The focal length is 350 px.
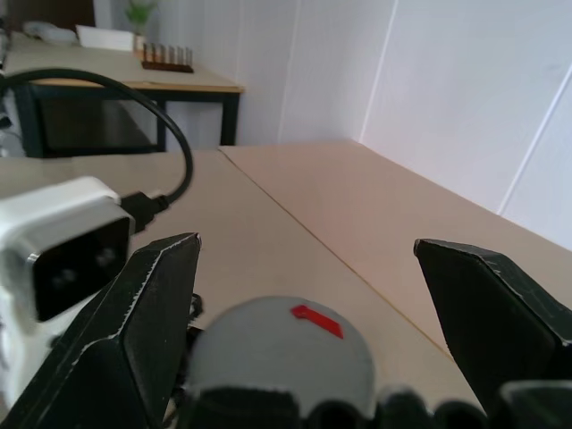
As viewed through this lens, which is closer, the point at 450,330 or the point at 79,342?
the point at 79,342

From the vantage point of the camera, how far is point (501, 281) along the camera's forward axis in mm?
68

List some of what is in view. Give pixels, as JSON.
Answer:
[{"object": "lid", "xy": [287, 349]}]

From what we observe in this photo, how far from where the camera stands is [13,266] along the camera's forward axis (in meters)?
0.126

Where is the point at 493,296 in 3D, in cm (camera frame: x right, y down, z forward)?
(4.2, 1.6, 7.0)

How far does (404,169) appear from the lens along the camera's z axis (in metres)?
0.837

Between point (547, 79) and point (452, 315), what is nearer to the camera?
point (452, 315)

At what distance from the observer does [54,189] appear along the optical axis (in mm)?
139

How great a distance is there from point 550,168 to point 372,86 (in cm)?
43.4

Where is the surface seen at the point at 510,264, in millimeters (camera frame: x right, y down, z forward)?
(48, 11, 73)

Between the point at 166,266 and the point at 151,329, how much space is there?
1.4 centimetres

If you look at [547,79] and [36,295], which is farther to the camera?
[547,79]

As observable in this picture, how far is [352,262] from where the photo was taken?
0.453 metres

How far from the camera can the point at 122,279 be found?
6.8cm

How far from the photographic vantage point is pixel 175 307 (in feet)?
0.262

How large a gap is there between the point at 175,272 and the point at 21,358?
0.137 meters

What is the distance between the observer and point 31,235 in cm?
12.3

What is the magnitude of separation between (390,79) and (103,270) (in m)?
0.836
